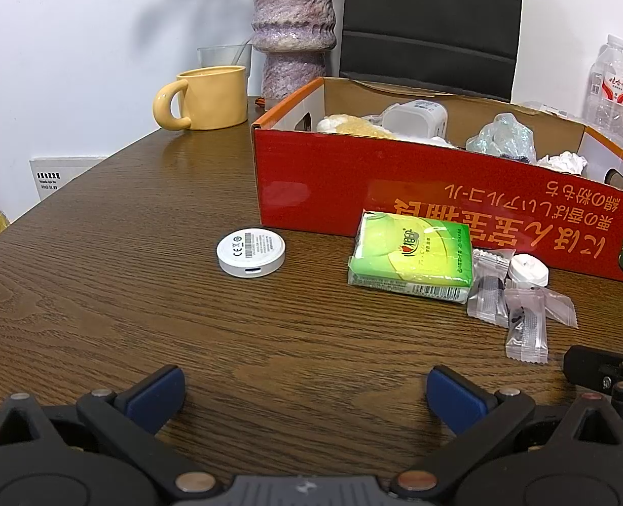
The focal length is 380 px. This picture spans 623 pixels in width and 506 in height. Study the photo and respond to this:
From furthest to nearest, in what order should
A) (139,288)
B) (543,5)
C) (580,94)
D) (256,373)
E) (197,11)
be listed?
(197,11) > (580,94) > (543,5) > (139,288) > (256,373)

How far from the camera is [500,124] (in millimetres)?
314

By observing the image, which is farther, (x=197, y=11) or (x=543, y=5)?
(x=197, y=11)

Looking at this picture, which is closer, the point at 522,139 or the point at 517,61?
the point at 522,139

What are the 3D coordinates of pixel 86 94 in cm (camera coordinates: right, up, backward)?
(-56.3, 41.2, -77.7)

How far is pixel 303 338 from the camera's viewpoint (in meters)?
0.176

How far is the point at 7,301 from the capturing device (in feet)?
0.624

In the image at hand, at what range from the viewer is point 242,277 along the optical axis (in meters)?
0.213

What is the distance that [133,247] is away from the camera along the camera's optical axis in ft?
0.786

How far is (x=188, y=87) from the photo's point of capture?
1.437ft

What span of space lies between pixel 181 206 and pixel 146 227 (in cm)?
3.6

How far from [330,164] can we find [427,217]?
0.067 m

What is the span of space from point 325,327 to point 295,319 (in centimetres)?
1.6

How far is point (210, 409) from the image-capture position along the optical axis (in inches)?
5.57

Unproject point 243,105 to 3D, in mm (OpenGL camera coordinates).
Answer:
(-92, 203, -484)

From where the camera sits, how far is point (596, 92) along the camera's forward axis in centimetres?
46.2

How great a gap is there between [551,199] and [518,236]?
0.034m

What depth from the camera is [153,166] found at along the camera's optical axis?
0.369 m

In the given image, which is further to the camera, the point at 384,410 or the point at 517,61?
the point at 517,61

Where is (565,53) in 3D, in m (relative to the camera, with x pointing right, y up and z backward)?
(0.437, 0.354, -0.479)

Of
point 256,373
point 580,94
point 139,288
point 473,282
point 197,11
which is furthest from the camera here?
point 197,11

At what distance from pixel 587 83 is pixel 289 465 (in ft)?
2.392

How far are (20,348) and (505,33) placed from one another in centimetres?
61.7
